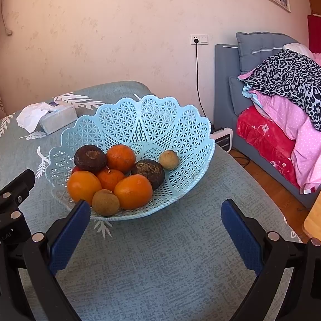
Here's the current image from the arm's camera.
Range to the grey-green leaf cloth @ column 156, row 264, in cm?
About 13.8 centimetres
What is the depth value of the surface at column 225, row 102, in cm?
About 136.6 centimetres
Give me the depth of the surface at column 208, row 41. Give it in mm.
About 1133 millimetres
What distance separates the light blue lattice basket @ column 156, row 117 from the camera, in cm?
About 27.4 centimetres
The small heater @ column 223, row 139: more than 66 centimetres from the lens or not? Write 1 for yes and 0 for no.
1
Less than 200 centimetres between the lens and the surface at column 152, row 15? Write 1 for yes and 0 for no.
1
